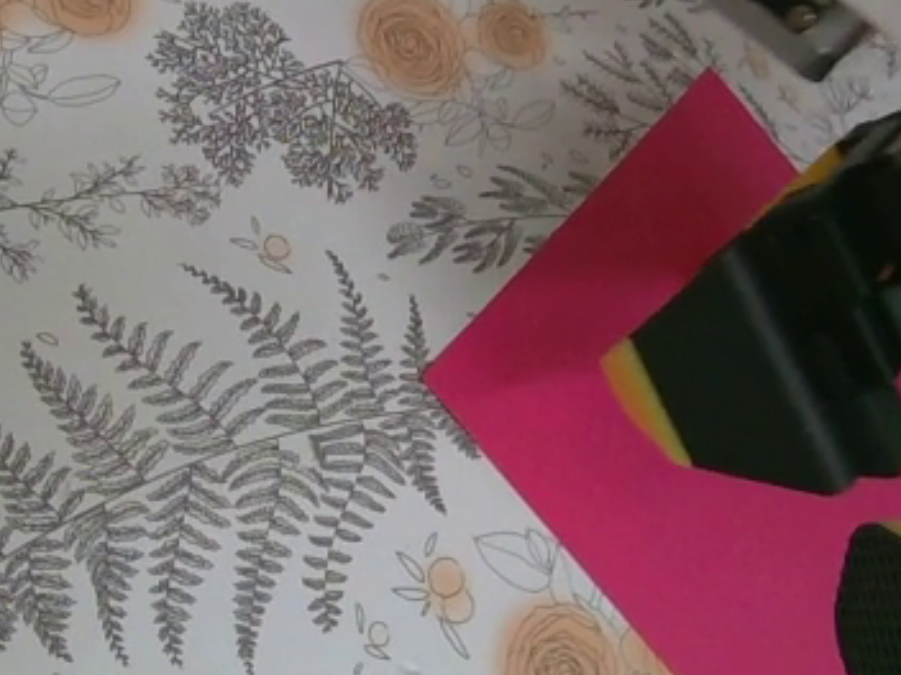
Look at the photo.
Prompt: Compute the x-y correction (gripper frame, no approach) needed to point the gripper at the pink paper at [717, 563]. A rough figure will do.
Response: Right by 12 cm and down by 16 cm.

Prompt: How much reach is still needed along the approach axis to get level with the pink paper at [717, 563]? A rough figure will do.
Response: 16 cm.

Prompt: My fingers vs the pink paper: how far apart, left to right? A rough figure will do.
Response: Right by 12 cm.

